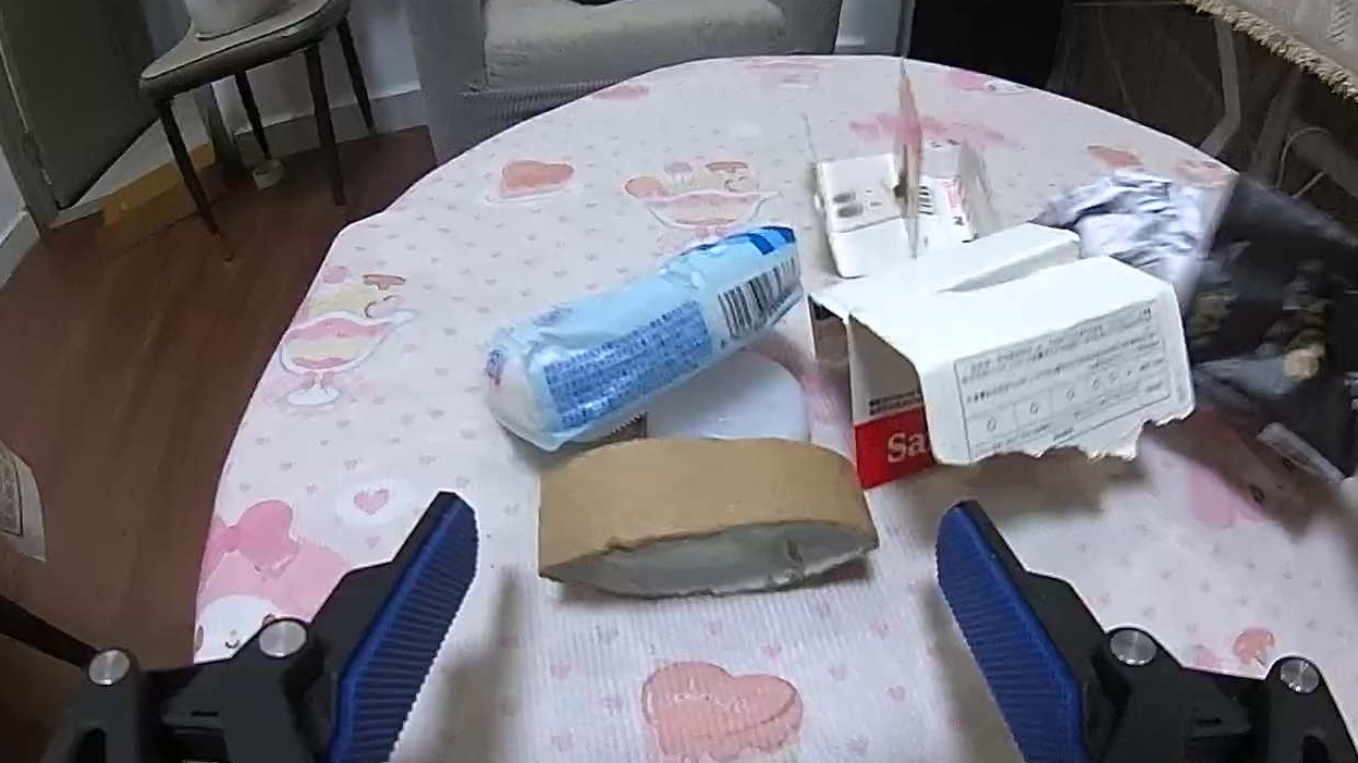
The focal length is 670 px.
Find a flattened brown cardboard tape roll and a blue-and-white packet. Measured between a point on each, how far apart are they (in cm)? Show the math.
Flattened brown cardboard tape roll: at (698, 508), depth ≈ 11.3 cm
Blue-and-white packet: at (644, 345), depth ≈ 13.2 cm
Offset in the image plane ≈ 3.0 cm
Depth offset = 13.2 − 11.3 = 1.9 cm
Total distance = √(offset in the image plane² + depth offset²) = √(3.0² + 1.9²) = 3.6 cm
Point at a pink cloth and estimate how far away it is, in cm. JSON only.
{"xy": [709, 704], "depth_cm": 11.4}
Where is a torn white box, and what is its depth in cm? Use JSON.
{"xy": [1014, 356], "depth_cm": 11.6}
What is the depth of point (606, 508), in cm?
11.8
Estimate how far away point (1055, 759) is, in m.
0.060
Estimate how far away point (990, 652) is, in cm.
8.7
